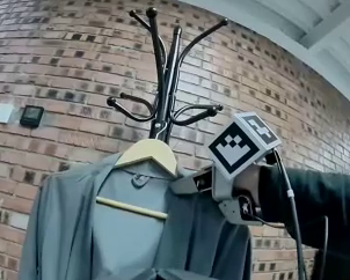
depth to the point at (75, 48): 87 cm
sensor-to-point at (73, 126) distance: 70 cm
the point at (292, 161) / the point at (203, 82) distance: 75 cm
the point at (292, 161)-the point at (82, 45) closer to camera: The point at (82, 45)
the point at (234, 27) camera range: 141 cm
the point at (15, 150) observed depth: 59 cm
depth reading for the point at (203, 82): 102 cm
